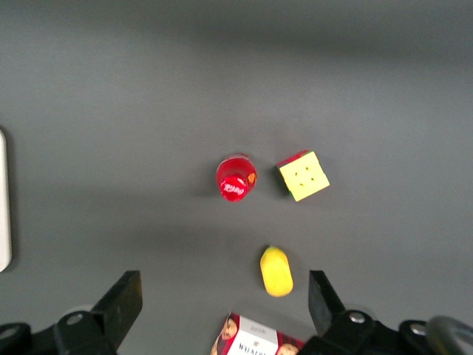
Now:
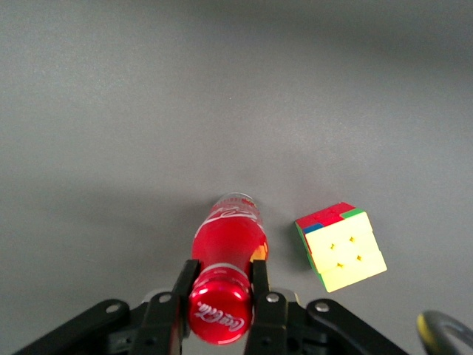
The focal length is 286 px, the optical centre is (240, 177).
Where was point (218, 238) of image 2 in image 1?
[228, 166]
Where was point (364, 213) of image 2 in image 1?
[313, 152]
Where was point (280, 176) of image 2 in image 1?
[263, 137]
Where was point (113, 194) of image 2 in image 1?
[159, 159]
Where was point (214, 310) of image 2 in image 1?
[231, 186]
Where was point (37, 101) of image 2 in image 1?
[105, 105]
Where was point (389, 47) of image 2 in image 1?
[326, 46]
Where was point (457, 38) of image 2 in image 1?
[368, 37]
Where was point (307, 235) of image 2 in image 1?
[280, 169]
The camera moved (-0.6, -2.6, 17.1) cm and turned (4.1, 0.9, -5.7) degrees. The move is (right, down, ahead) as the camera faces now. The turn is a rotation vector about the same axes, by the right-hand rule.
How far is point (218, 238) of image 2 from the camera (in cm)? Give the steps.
In image 1: (228, 166)
Lens distortion: small
With the camera's turn undone = (228, 166) rotated by (-4.1, -0.9, 5.7) degrees = (224, 185)
Shift in y = 185 − 238 = -53 px
Pixels from centre = 185 − 177 = 8 px
Depth = (focal length × move down − pixels from centre × move ahead) / shift = (286 × (-2.6) − 8 × 17.1) / (-53) = (-743.6 − 136.8) / (-53) = -880.4 / (-53) = 16.6 cm
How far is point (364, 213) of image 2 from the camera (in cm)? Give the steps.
In image 1: (313, 152)
Lens distortion: small
With the camera's turn undone = (313, 152) rotated by (-4.1, -0.9, 5.7) degrees = (309, 180)
Shift in x = 309 − 364 = -55 px
Pixels from centre = 309 − 240 = 69 px
Depth = (focal length × move right − pixels from centre × move ahead) / shift = (286 × (-0.6) − 69 × 17.1) / (-55) = (-171.6 − 1179.9) / (-55) = -1351.5 / (-55) = 24.6 cm
